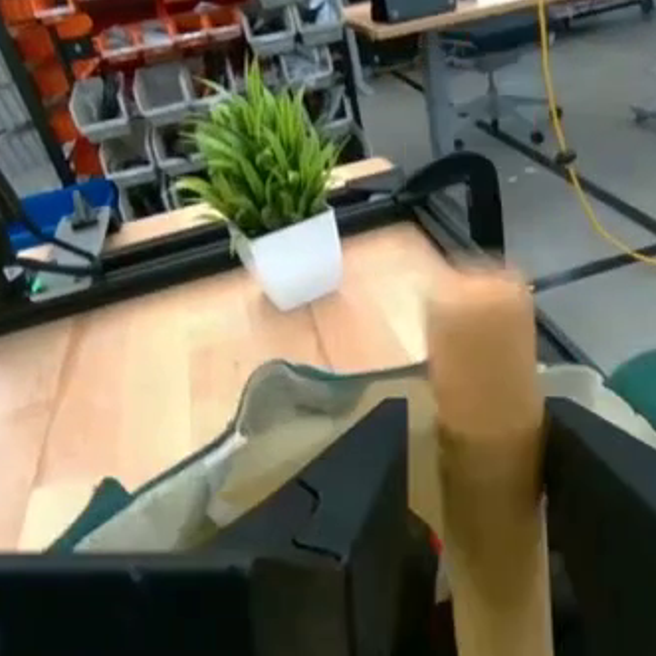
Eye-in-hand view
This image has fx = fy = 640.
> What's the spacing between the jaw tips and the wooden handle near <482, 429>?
about 0.6in
